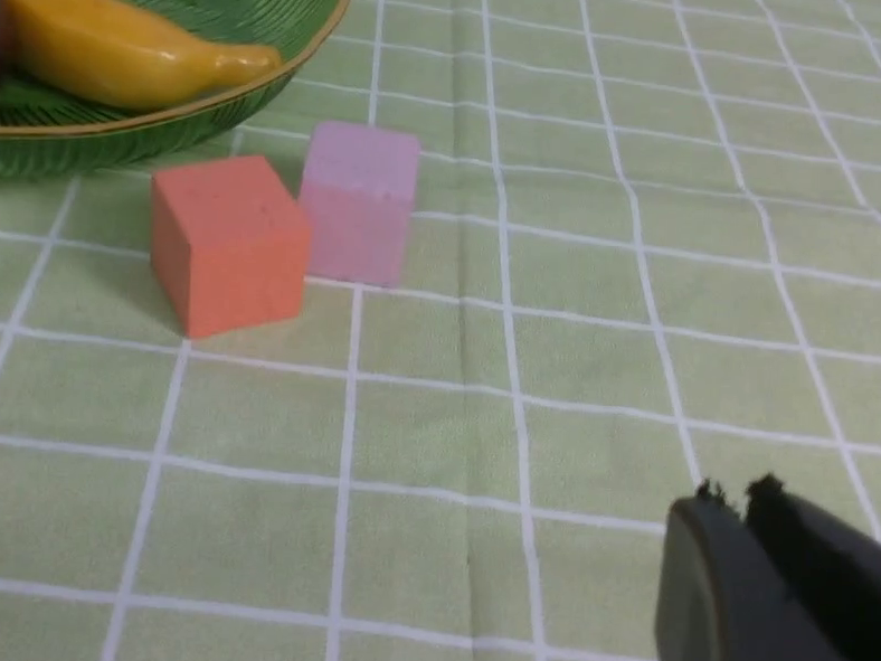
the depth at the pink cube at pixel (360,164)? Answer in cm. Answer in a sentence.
Looking through the camera, the pink cube at pixel (360,164) is about 30.8 cm away.
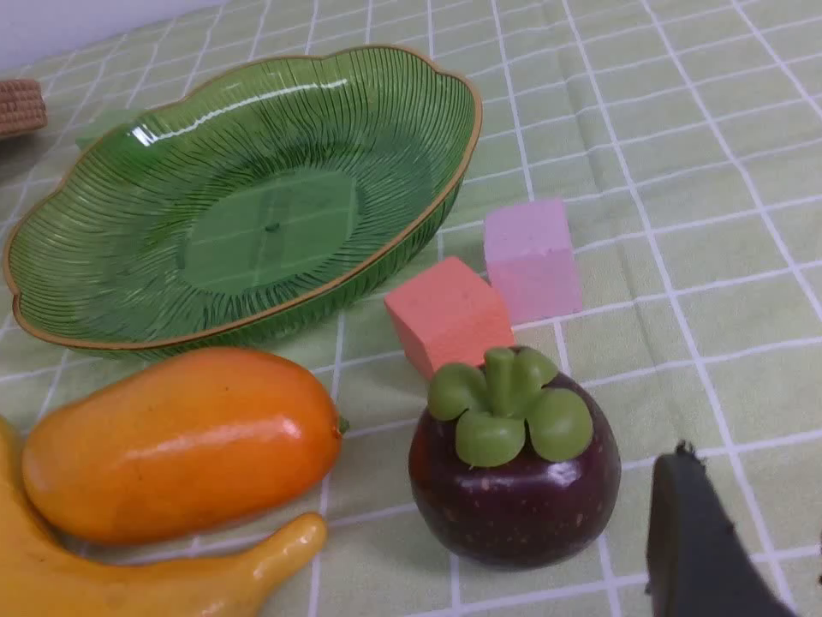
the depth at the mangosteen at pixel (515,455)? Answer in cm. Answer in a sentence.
Looking through the camera, the mangosteen at pixel (515,455) is about 21.3 cm away.
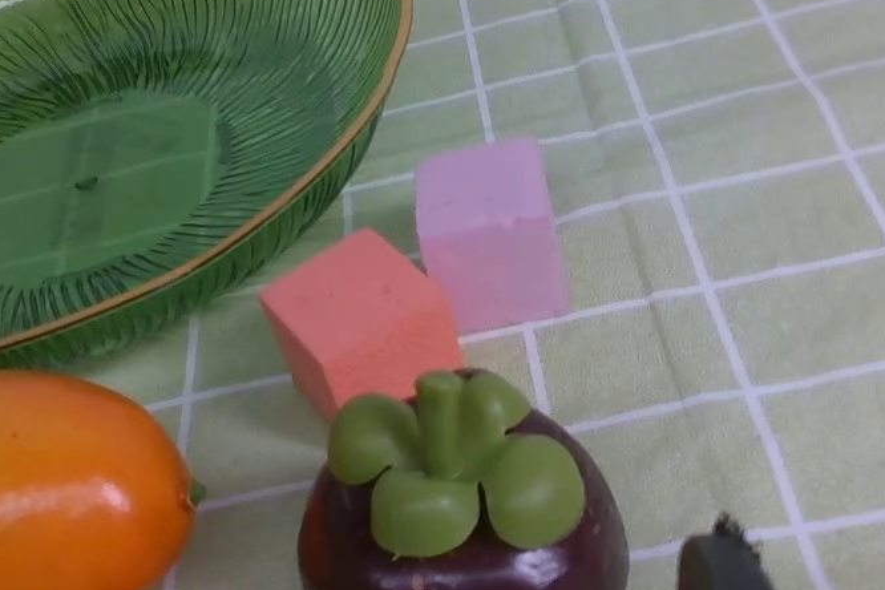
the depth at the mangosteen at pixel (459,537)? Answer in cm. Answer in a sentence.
Looking through the camera, the mangosteen at pixel (459,537) is about 21.1 cm away.
